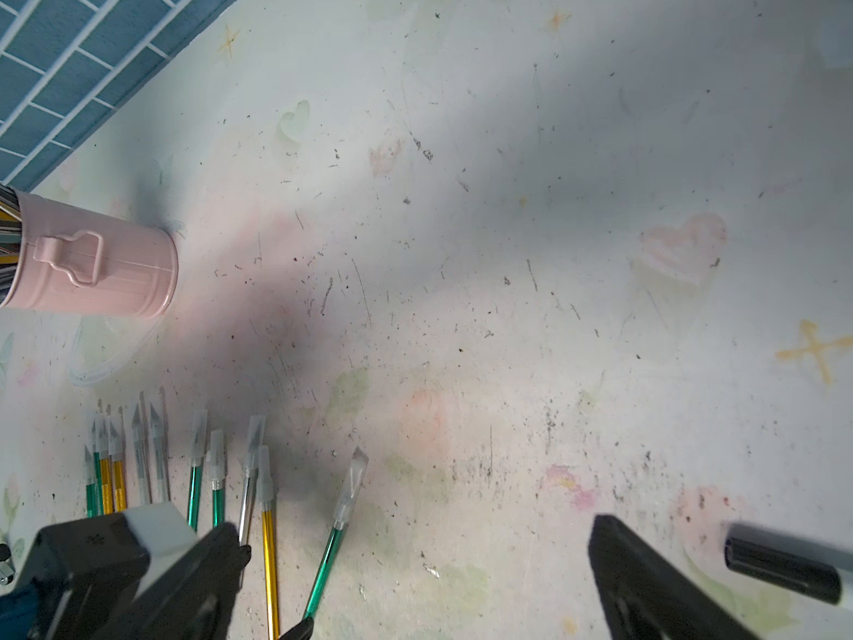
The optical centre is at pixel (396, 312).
Suppose the camera sits at the origin with axes x right, y down, z forward. Where, in millimetres, is the pink cup? Answer: [-266, -49, 317]
